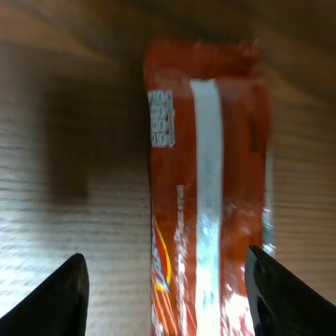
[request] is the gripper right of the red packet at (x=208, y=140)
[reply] No
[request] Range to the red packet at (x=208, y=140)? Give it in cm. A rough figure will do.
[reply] 11 cm
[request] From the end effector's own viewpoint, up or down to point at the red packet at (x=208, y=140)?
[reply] Up
